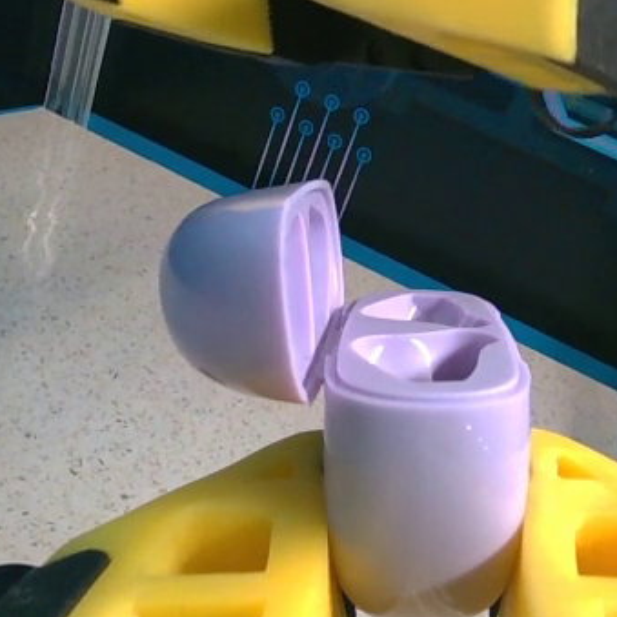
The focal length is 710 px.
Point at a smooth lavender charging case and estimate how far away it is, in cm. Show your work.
Position in the image: (421, 372)
Opposite edges: (245, 194), (508, 579)
Size in the image = sqrt((508 - 245)**2 + (579 - 194)**2) = 466 px
Physical size ~ 4.7 cm
Distance = focal length * physical size / size in the image = 710 * 4.7 / 466 = 7.2 cm
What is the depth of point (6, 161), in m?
0.67
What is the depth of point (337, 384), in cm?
6.4
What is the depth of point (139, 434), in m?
0.43
